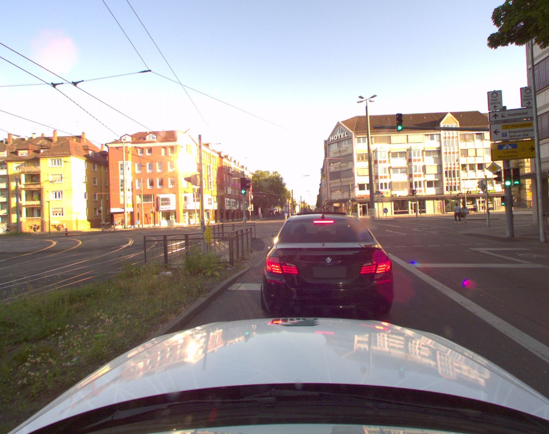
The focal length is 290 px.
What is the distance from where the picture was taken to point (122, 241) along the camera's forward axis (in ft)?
66.2

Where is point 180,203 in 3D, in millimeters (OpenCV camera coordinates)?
(-18882, -2672, 59155)

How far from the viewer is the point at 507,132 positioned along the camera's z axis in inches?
494

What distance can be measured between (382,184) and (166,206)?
43.3 metres

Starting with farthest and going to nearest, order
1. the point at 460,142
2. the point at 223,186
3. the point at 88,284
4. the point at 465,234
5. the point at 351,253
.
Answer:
the point at 223,186, the point at 460,142, the point at 465,234, the point at 88,284, the point at 351,253

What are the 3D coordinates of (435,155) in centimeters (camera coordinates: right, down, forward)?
(3273, -1221, 5586)

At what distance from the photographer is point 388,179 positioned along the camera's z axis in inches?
2147

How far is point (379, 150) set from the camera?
5452 cm

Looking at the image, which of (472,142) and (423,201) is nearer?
(472,142)

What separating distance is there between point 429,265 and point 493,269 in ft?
4.49

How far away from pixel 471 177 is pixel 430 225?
138 ft

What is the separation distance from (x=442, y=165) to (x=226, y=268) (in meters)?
58.7

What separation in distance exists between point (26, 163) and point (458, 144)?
8781 centimetres

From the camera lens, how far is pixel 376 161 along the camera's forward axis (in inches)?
2167

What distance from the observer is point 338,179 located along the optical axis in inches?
2282

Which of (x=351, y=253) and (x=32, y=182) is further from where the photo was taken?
(x=32, y=182)

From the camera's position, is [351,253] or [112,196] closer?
[351,253]

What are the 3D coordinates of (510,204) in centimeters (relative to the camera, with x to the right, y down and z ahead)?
(5011, -262, 5762)

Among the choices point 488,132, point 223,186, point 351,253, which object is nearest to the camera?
point 351,253

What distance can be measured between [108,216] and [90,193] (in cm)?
731

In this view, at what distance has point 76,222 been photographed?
6008 centimetres

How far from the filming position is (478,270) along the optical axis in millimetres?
6498

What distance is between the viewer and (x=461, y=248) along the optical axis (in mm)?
10162
